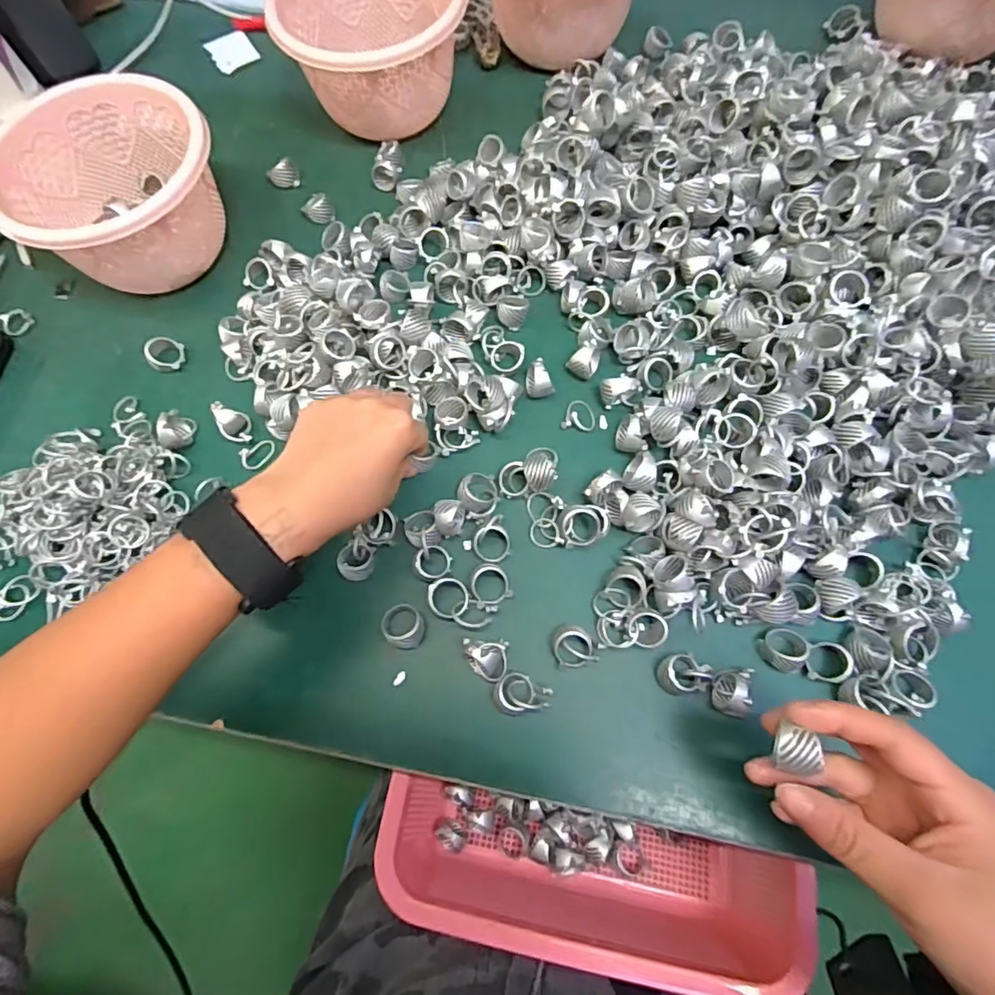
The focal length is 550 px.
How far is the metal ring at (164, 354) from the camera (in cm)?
40.4
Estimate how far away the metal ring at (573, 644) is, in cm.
32.0
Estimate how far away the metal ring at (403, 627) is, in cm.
33.1
